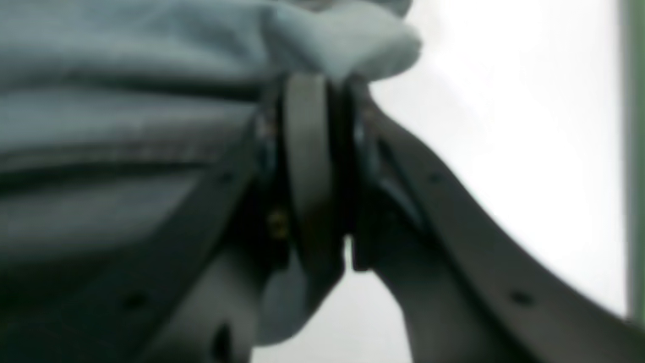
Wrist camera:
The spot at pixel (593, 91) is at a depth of 21.5 centimetres.
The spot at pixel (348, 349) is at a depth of 20.0 centimetres.
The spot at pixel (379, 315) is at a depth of 20.1 centimetres.
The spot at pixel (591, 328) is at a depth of 5.4 centimetres.
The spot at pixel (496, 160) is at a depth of 20.8 centimetres.
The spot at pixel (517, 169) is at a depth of 21.0 centimetres.
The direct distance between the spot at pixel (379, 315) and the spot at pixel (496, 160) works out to 8.6 centimetres.
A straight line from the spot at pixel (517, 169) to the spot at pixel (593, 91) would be 5.5 centimetres long.
